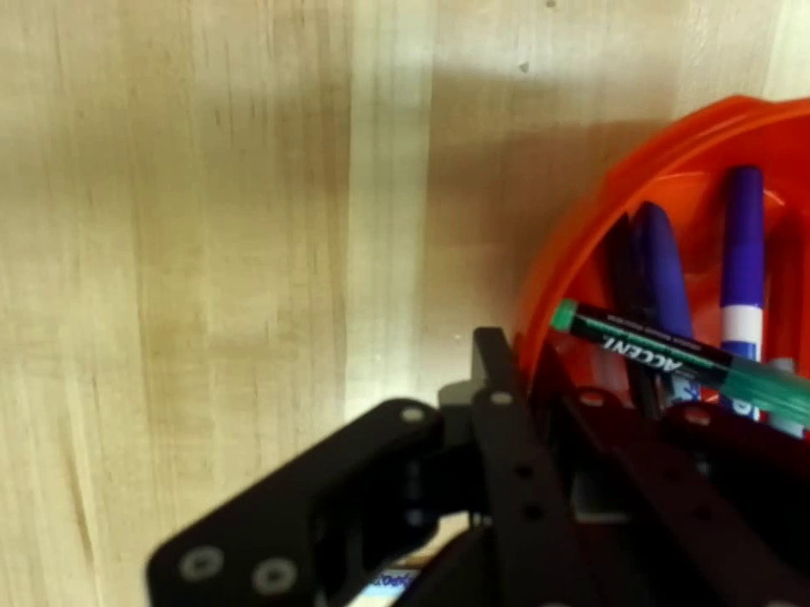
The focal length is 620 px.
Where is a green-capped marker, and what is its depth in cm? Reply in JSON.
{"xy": [645, 350], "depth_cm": 16.0}
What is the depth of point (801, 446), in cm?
11.1
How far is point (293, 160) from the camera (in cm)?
21.4
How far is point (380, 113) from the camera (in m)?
0.21
